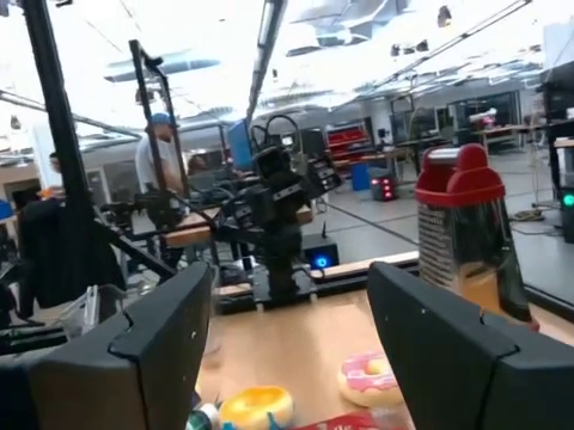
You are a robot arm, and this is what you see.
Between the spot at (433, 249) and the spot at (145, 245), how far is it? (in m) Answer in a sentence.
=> The distance of the spot at (145, 245) from the spot at (433, 249) is about 1.79 meters.
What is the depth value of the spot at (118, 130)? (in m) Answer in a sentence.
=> The distance from the camera to the spot at (118, 130) is 5.06 meters.
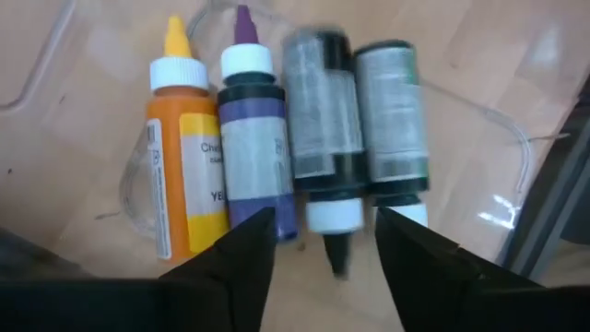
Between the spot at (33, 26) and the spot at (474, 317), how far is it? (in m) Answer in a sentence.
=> The distance of the spot at (474, 317) from the spot at (33, 26) is about 0.23 meters.
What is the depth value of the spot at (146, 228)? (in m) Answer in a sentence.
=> The distance from the camera to the spot at (146, 228) is 0.17 meters.
